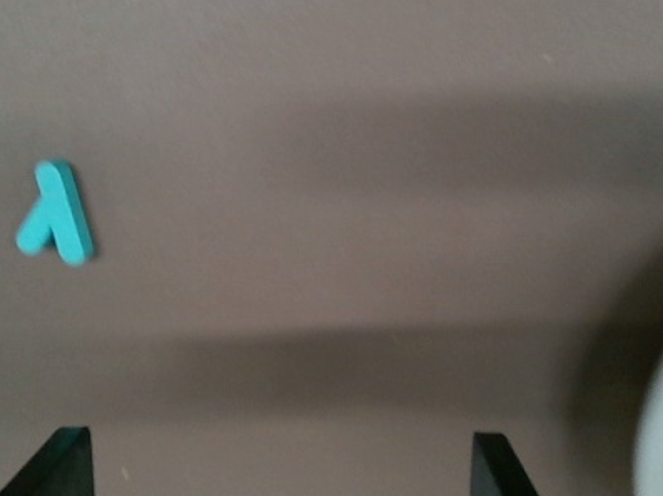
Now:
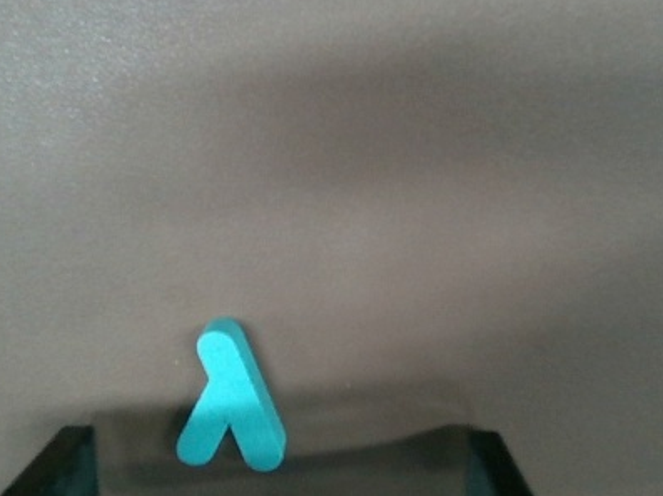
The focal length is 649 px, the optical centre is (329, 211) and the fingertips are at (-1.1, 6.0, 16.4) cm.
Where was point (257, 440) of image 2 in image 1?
[70, 244]
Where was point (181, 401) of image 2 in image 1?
[20, 206]
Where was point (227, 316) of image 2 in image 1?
[62, 157]
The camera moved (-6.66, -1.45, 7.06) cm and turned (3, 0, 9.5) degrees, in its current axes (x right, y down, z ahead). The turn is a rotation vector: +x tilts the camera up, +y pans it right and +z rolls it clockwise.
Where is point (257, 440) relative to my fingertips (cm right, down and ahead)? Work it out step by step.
Same point in image 1: (70, 244)
Lens distortion: small
Corrected for the turn = (70, 244) rotated by (-3, 0, -9.5) degrees = (80, 321)
Parallax in x = 80 − 257 = -177 px
Pixels from centre = 80 − 329 = -249 px
Depth = (focal length × move right − pixels from centre × move ahead) ÷ parallax = (649 × (-6.66) − (-249) × 7.06) ÷ (-177) = (-4322.34 − (-1757.94)) ÷ (-177) = -2564.4 ÷ (-177) = 14.5 cm
Right of the camera = (x − centre x) × depth ÷ focal length = (257 − 329) × 14.5 ÷ 649 = -1.6 cm
Down from the camera = (y − centre y) × depth ÷ focal length = (440 − 211) × 14.5 ÷ 649 = 5.1 cm
Offset = (right, down, depth) − fingertips = (-1.6, 5.1, 14.5) − (-1.1, 6.0, 16.4) = (-0.5, -0.9, -1.9) cm
If I closed now, would that point be between the fingertips? maybe
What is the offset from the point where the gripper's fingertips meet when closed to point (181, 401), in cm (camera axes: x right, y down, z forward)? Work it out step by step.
Same point in image 1: (20, 206)
Lens distortion: small
Corrected for the turn = (20, 206) rotated by (-3, 0, -9.5) degrees = (25, 291)
Parallax in x = 25 − 181 = -156 px
Pixels from centre = 25 − 329 = -304 px
Depth = (focal length × move right − pixels from centre × move ahead) ÷ parallax = (649 × (-6.66) − (-304) × 7.06) ÷ (-156) = (-4322.34 − (-2146.24)) ÷ (-156) = -2176.1 ÷ (-156) = 13.9 cm
Right of the camera = (x − centre x) × depth ÷ focal length = (181 − 329) × 13.9 ÷ 649 = -3.2 cm
Down from the camera = (y − centre y) × depth ÷ focal length = (401 − 211) × 13.9 ÷ 649 = 4.1 cm
Offset = (right, down, depth) − fingertips = (-3.2, 4.1, 13.9) − (-1.1, 6.0, 16.4) = (-2.1, -1.9, -2.5) cm
If I closed now, would that point be between the fingertips? no
